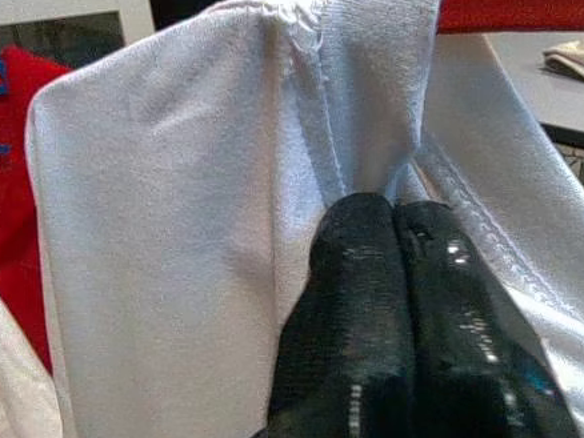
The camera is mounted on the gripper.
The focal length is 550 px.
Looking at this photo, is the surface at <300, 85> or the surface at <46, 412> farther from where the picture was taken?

the surface at <46, 412>

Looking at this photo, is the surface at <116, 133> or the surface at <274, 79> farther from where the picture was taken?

the surface at <116, 133>

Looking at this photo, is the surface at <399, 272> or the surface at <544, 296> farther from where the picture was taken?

the surface at <544, 296>

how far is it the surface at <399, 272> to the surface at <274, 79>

45 mm

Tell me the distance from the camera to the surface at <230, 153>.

105 mm

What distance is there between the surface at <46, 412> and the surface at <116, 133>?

390 mm

